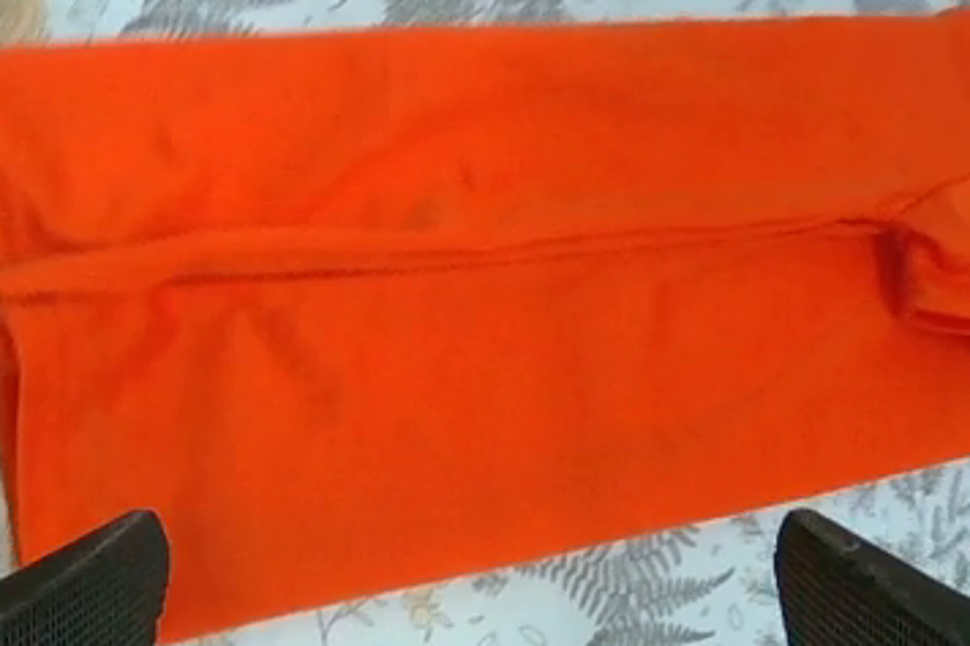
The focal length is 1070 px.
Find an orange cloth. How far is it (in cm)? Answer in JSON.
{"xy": [407, 306], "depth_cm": 40.2}
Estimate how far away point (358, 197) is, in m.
0.40
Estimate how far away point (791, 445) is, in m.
0.46
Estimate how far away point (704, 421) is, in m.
0.44
